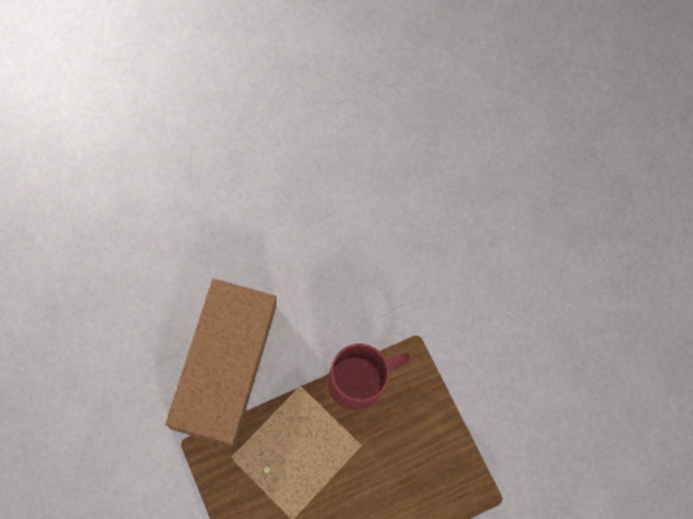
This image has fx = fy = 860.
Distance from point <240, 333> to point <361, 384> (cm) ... 17.6
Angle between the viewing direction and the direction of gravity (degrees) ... 18
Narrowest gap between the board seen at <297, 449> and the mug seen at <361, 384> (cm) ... 1.8
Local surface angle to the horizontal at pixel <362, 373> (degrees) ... 0
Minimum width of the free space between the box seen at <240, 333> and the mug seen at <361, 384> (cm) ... 9.1
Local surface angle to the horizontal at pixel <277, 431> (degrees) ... 0
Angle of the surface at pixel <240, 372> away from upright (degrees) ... 90
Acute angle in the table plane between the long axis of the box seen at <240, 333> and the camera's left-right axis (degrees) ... 75
